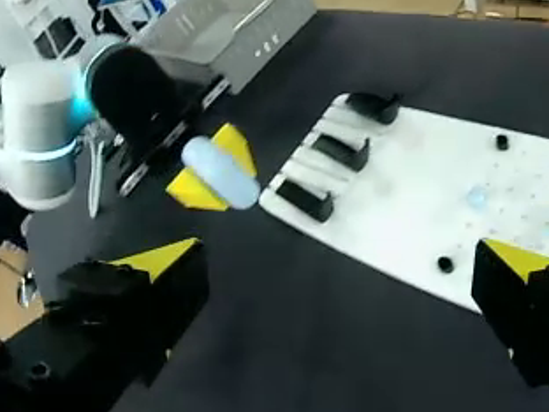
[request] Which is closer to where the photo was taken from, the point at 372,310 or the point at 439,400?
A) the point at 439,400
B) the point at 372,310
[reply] A
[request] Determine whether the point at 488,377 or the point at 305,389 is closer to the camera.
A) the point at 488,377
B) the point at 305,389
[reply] A
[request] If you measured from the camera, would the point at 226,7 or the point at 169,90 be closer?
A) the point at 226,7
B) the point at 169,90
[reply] B
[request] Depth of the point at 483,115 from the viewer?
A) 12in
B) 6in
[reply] A
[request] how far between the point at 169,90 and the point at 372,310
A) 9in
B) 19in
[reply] A
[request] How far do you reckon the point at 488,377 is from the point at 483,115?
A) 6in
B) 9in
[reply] B
